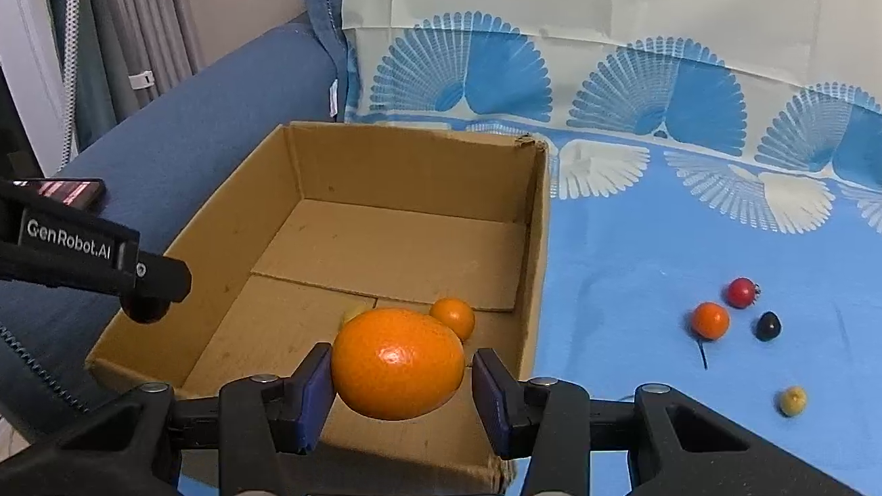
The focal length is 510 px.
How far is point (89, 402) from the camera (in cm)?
34.0
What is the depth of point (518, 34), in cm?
66.2
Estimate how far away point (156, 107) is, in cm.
55.8
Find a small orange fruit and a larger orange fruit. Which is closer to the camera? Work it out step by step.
Small orange fruit: at (709, 321), depth ≈ 41.0 cm
Larger orange fruit: at (397, 363), depth ≈ 12.6 cm
Compare the depths: 12.6 < 41.0
Answer: larger orange fruit
